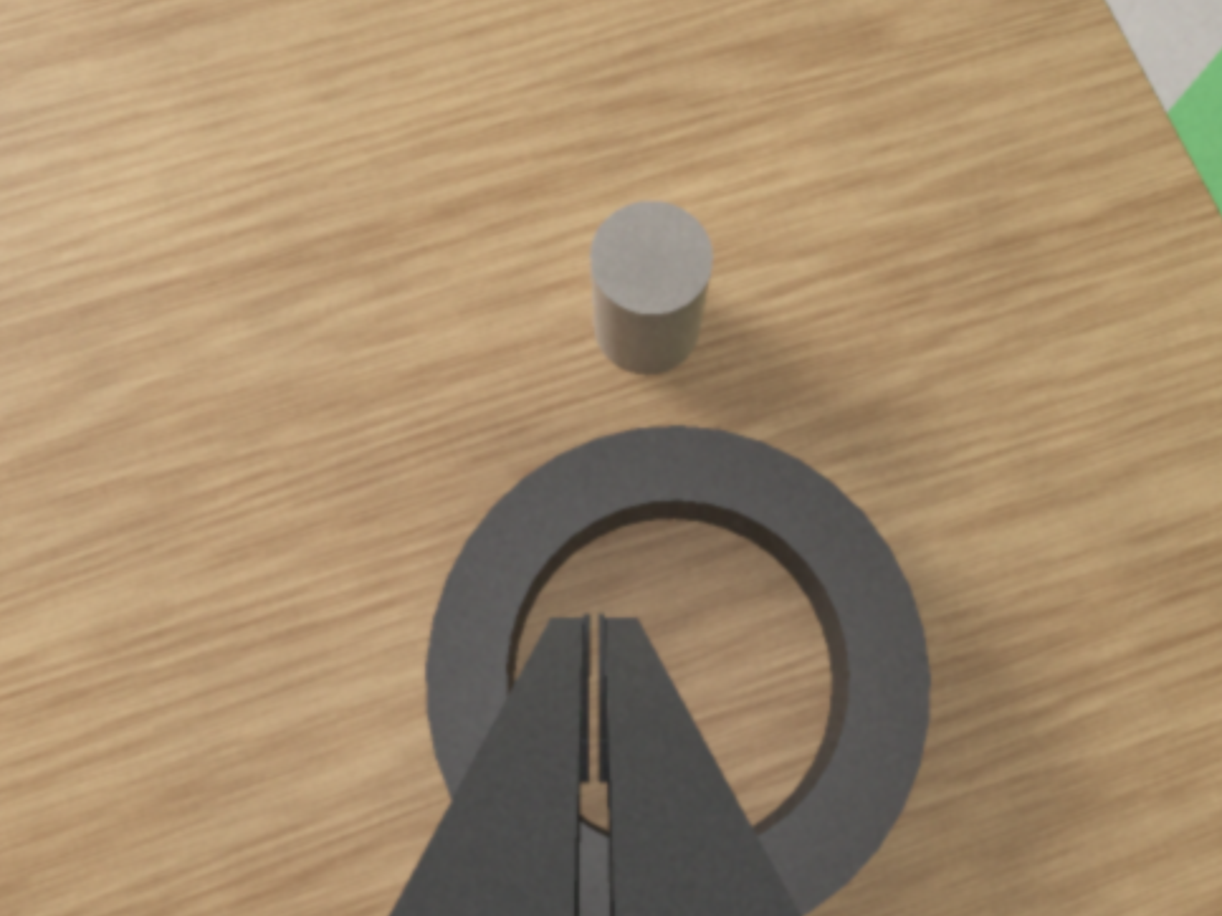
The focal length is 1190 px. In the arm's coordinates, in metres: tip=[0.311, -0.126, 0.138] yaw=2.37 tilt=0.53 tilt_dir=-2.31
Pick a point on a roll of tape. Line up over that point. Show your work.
Roll of tape: pixel (780, 525)
Going straight down, the gripper lands at: (603, 682)
Offset right in the picture ≈ 0.041 m
Offset up in the picture ≈ 0.033 m
Picture right, in the arm's axes = (cos(yaw), sin(yaw)) = (cos(2.37), sin(2.37)) = (-0.717, 0.697)
Picture up, in the arm's axes = (-sin(yaw), cos(yaw)) = (-0.697, -0.717)
Move = offset right * picture right + offset up * picture up = 0.041 * (-0.717, 0.697) + 0.033 * (-0.697, -0.717) = (-0.052, 0.005) m
Target = tip + move = (0.311, -0.126) + (-0.052, 0.005) = (0.259, -0.121) m
Distance to move = sqrt((-0.052)^2 + 0.005^2) = 0.052 m
Lined up before moving (within 0.02 m)? 0.052 >= 0.02, so no
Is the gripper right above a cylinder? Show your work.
Cylinder: pixel (648, 284)
Going straight down, the gripper lands at: (603, 682)
Offset right in the picture ≈ 0.011 m
Offset up in the picture ≈ 0.085 m
Picture right, in the arm's axes = (cos(yaw), sin(yaw)) = (cos(2.37), sin(2.37)) = (-0.717, 0.697)
Picture up, in the arm's axes = (-sin(yaw), cos(yaw)) = (-0.697, -0.717)
Move = offset right * picture right + offset up * picture up = 0.011 * (-0.717, 0.697) + 0.085 * (-0.697, -0.717) = (-0.067, -0.053) m
Target = tip + move = (0.311, -0.126) + (-0.067, -0.053) = (0.244, -0.179) m
Distance to move = sqrt((-0.067)^2 + (-0.053)^2) = 0.085 m
Lined up (within 0.02 m)? 0.085 >= 0.02, so no
